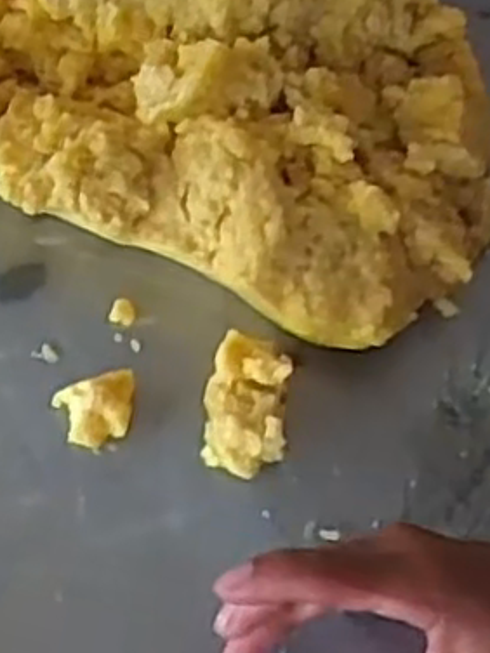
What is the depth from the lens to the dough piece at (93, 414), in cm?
45.0
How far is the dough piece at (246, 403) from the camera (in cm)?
44.5
